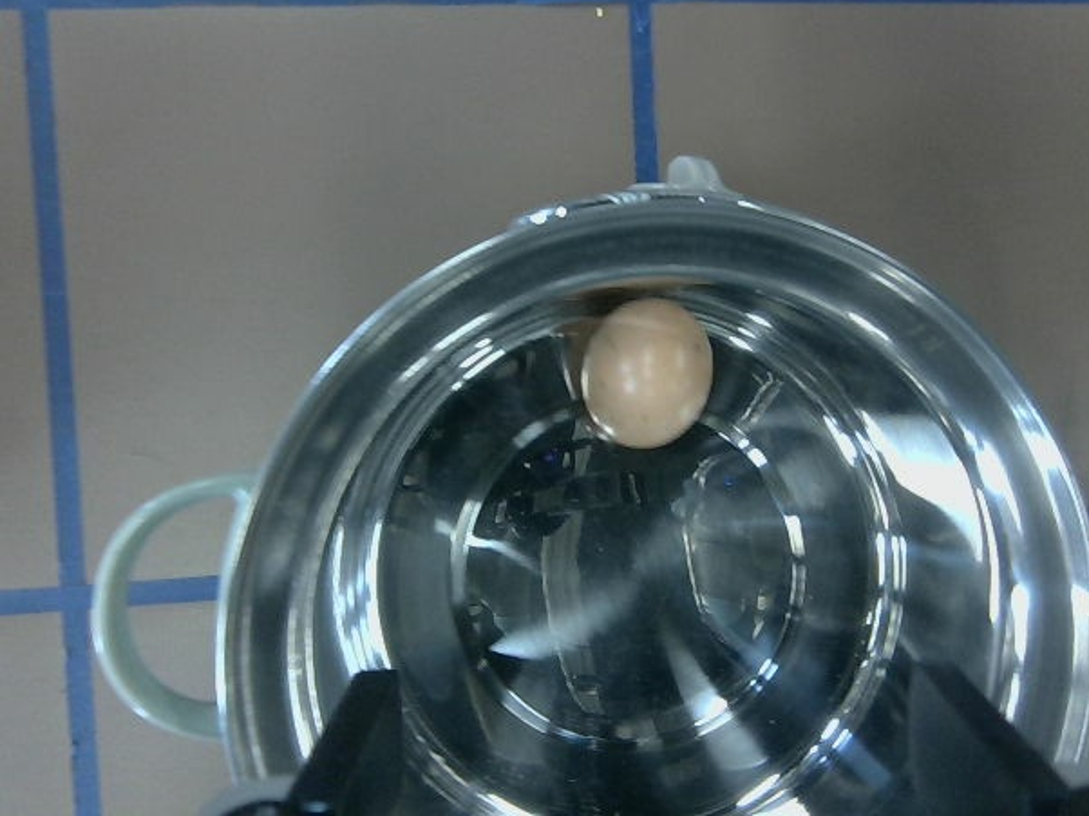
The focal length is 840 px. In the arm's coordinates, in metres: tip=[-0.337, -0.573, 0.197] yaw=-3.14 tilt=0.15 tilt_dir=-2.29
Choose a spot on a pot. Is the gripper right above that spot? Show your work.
Pot: at (670, 626)
Where the gripper would land: (576, 539)
Gap right in the picture ≈ 0.036 m
Gap up in the picture ≈ -0.034 m
Picture right, in the arm's axes = (cos(yaw), sin(yaw)) = (cos(-3.14), sin(-3.14)) = (-1.000, -0.002)
Picture up, in the arm's axes = (-sin(yaw), cos(yaw)) = (0.002, -1.000)
Move = gap right × picture right + gap up × picture up = 0.036 × (-1.000, -0.002) + (-0.034) × (0.002, -1.000) = (-0.036, 0.034) m
Goal = tip + move = (-0.337, -0.573) + (-0.036, 0.034) = (-0.373, -0.539) m
Length of the move = √((-0.036)² + 0.034²) = 0.050 m
Lined up (within 0.02 m)? 0.050 ≥ 0.02, so no
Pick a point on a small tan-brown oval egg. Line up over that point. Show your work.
Small tan-brown oval egg: at (644, 380)
Where the gripper would land: (576, 539)
Gap right in the picture ≈ 0.020 m
Gap up in the picture ≈ 0.059 m
Picture right, in the arm's axes = (cos(yaw), sin(yaw)) = (cos(-3.14), sin(-3.14)) = (-1.000, -0.002)
Picture up, in the arm's axes = (-sin(yaw), cos(yaw)) = (0.002, -1.000)
Move = gap right × picture right + gap up × picture up = 0.020 × (-1.000, -0.002) + 0.059 × (0.002, -1.000) = (-0.020, -0.059) m
Goal = tip + move = (-0.337, -0.573) + (-0.020, -0.059) = (-0.357, -0.632) m
Length of the move = √((-0.020)² + (-0.059)²) = 0.062 m
Lined up before the move (within 0.02 m)? 0.062 ≥ 0.02, so no
